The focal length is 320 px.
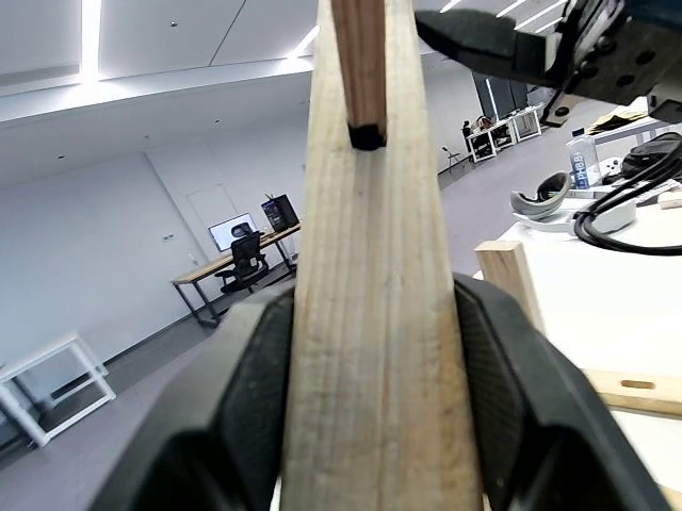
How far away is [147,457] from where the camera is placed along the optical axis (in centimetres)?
4.9

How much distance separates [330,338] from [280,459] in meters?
0.028

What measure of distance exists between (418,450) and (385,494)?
1.1 cm

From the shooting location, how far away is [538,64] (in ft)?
0.574

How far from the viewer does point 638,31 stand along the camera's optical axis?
0.136m

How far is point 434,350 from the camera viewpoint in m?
0.076

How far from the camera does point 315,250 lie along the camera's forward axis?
8.8 cm

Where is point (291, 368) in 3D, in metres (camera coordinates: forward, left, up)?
(0.077, 0.015, -0.023)

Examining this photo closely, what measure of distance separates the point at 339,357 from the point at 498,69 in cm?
18.2

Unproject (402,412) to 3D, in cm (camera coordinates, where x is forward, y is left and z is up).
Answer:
(7.1, -1.1, -3.1)

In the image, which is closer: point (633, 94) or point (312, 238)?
point (312, 238)

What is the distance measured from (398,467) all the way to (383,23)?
3.77 inches

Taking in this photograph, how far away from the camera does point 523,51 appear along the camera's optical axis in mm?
174

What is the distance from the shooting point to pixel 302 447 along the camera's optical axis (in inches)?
2.79

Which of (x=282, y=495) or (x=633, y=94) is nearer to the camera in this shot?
(x=282, y=495)

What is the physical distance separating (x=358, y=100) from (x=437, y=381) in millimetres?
74

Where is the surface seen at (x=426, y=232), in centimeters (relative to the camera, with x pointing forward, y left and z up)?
(8.8, -2.0, 1.1)

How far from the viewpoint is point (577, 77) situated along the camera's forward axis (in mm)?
161

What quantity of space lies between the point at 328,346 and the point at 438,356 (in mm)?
26

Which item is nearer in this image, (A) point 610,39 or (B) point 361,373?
(B) point 361,373

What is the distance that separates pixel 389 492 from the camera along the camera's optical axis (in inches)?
2.62
